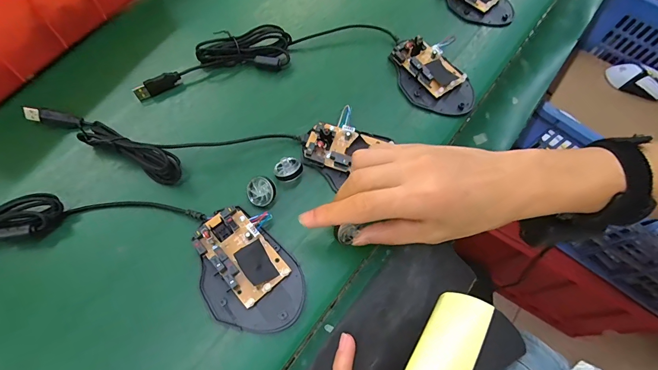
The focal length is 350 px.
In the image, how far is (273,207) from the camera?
12.41 inches

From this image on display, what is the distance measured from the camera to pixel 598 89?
2.545 feet

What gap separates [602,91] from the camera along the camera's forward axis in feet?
2.53

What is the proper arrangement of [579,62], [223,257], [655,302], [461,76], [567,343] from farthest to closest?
[567,343], [579,62], [655,302], [461,76], [223,257]

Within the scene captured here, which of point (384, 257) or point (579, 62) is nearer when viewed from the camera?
point (384, 257)

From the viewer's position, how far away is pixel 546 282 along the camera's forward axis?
2.783ft

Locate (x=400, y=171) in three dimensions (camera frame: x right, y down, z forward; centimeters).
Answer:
(5.0, -1.0, 24.2)

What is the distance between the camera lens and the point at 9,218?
0.907 feet

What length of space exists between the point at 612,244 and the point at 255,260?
73.6cm

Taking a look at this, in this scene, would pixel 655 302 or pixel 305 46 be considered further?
pixel 655 302

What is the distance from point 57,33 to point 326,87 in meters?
0.28

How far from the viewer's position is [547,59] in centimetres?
40.3

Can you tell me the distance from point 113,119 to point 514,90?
424 mm

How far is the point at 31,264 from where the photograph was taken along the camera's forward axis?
0.28 metres

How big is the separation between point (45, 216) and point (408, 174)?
0.29 metres

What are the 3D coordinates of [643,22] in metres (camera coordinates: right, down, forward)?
(0.637, -0.329, 0.702)

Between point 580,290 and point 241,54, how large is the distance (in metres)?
0.87

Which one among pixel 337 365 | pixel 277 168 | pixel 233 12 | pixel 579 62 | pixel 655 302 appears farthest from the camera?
pixel 579 62

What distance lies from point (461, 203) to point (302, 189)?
14.6 centimetres

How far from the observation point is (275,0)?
0.43 meters

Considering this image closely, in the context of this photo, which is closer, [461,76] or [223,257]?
[223,257]

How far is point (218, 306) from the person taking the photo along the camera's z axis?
0.889ft

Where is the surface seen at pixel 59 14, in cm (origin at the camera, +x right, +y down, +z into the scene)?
(-27.1, -17.2, 34.8)
